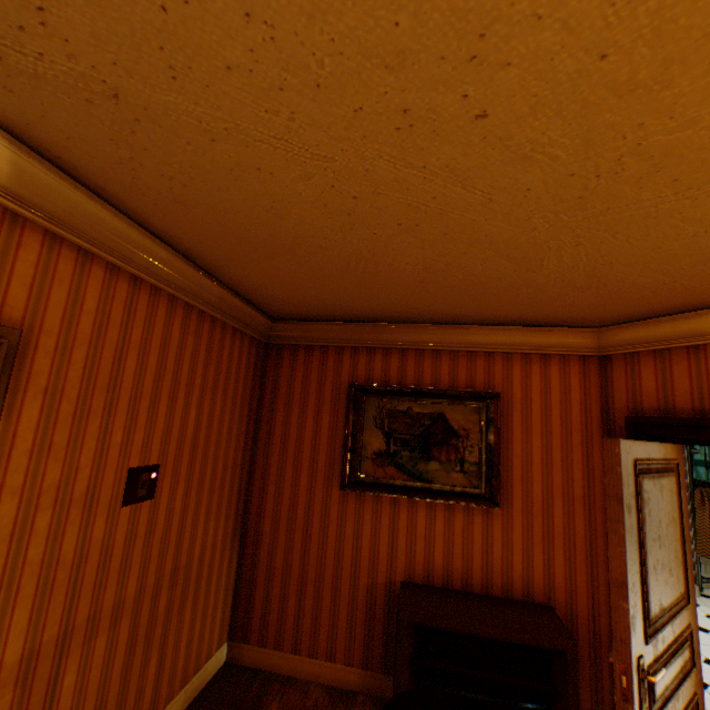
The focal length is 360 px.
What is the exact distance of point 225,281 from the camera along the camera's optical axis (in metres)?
2.71

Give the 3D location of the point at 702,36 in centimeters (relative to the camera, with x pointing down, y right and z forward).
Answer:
(-76, 83, 85)

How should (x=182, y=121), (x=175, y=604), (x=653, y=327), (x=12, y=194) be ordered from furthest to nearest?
(x=653, y=327)
(x=175, y=604)
(x=12, y=194)
(x=182, y=121)

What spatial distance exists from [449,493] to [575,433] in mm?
1202

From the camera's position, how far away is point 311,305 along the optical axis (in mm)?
3146

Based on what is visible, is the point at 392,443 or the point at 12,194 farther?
the point at 392,443

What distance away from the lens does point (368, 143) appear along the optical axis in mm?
1258

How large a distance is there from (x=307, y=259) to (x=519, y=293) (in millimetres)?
1490

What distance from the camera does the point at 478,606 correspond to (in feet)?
9.02

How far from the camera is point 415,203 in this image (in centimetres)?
158

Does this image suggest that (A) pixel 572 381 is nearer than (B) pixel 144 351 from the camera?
No

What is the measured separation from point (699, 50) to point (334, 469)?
3.30 m

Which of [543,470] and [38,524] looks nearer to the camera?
[38,524]

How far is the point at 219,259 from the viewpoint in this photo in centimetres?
232

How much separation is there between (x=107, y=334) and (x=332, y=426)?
2087 millimetres

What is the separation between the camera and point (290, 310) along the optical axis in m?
3.33

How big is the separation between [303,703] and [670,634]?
2633 mm

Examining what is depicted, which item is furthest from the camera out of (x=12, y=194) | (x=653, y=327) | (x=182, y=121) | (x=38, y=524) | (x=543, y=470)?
(x=543, y=470)

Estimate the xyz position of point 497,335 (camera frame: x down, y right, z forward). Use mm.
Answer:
(-179, 1317, 3279)

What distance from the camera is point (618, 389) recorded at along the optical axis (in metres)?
2.98

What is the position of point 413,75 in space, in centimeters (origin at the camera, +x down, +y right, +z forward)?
(-79, 16, 100)

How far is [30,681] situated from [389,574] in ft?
7.83

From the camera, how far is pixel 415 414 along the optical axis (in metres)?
3.34
